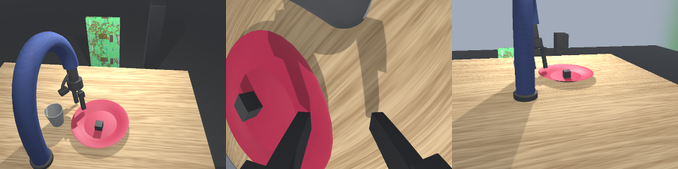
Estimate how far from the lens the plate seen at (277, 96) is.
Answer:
5.8 in
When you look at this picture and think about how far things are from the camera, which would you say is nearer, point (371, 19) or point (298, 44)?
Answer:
point (371, 19)
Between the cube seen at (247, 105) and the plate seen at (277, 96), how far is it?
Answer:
2.1 in
